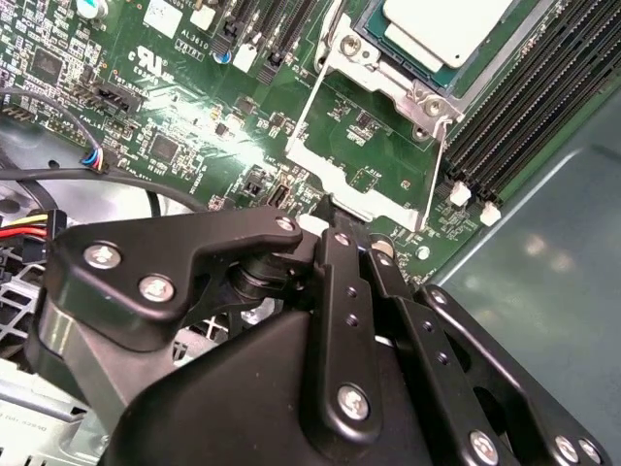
Input: What's the depth to the surface at (x=245, y=416)?
Output: around 0.060 meters
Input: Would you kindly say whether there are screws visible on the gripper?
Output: Yes, there are.
Input: distance camera the point at (x=309, y=155)
Output: around 0.189 meters
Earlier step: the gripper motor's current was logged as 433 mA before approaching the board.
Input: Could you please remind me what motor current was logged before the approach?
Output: 433 mA
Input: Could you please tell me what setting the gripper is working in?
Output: It is working inside an open computer case, over a circuit board.
Input: What is the depth value of the surface at (x=16, y=341)?
Output: around 0.164 meters
Input: In terms of distance to the camera, which is greater: the surface at (x=567, y=117) or the surface at (x=264, y=211)?
Output: the surface at (x=567, y=117)
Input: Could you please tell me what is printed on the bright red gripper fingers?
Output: The gripper fingers are actually black rather than red, and no printing is visible on them.
